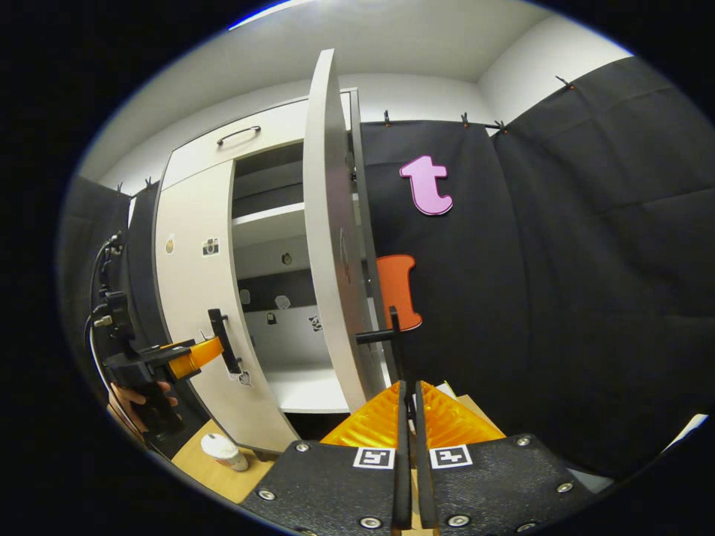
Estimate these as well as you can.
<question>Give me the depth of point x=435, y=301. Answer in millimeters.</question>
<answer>805mm.</answer>
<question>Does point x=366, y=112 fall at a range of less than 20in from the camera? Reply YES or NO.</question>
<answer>NO.</answer>
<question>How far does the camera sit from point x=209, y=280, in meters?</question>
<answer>0.412m.</answer>
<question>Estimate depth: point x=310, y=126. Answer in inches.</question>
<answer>5.9in.</answer>
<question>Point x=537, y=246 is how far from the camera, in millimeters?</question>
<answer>705mm.</answer>
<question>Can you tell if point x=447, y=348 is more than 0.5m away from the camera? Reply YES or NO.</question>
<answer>YES.</answer>
